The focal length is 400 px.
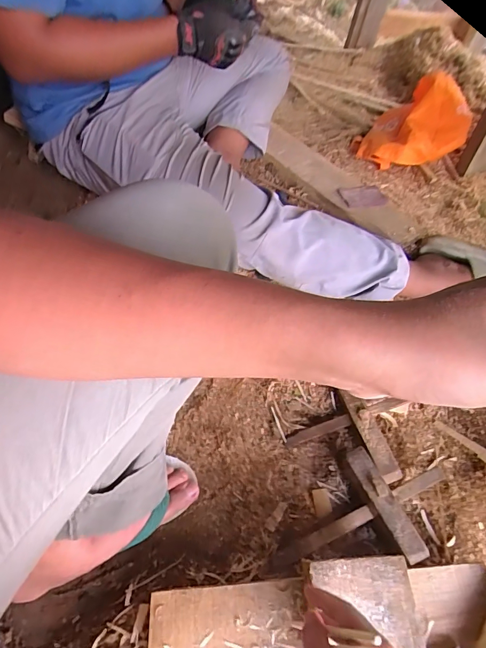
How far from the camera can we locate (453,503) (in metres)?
0.574

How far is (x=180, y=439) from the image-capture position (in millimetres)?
611

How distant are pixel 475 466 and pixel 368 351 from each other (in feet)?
1.826

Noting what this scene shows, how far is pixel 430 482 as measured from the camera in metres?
0.554

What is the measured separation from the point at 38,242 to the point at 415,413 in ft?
2.035

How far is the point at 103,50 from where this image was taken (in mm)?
640

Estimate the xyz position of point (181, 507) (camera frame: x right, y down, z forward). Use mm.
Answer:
(-85, 254, 548)

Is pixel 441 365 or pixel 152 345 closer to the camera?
pixel 441 365

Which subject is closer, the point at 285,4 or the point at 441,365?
the point at 441,365

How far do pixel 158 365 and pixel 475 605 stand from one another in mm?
498

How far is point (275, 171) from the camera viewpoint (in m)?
1.001

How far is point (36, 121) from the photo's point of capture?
75.9 cm

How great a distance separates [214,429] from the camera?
2.082 ft

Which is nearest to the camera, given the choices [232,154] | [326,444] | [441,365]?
[441,365]

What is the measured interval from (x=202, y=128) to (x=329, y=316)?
3.081 feet

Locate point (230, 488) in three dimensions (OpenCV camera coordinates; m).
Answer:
(-0.018, 0.244, 0.587)

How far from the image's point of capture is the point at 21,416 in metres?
0.257

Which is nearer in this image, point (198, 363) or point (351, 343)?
point (351, 343)

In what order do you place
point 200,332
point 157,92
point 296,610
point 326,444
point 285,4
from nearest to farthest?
1. point 200,332
2. point 296,610
3. point 326,444
4. point 157,92
5. point 285,4

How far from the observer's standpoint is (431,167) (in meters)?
1.093

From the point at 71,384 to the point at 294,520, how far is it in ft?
1.405

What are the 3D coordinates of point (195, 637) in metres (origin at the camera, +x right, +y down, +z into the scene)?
(-0.053, 0.345, 0.437)

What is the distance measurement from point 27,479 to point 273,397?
17.44 inches
